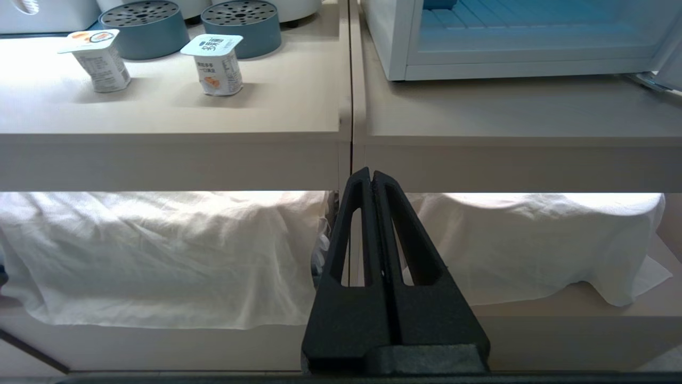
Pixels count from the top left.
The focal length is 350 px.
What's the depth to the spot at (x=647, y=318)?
The camera is 78.8 cm from the spot at (x=647, y=318).
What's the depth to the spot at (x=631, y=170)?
The camera is 44.6 cm from the spot at (x=631, y=170).
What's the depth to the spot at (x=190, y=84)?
The camera is 48.4 cm from the spot at (x=190, y=84).
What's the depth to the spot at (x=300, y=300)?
The camera is 75.6 cm from the spot at (x=300, y=300).
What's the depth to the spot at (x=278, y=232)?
The camera is 70.7 cm from the spot at (x=278, y=232).
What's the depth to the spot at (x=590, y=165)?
The camera is 43.8 cm from the spot at (x=590, y=165).
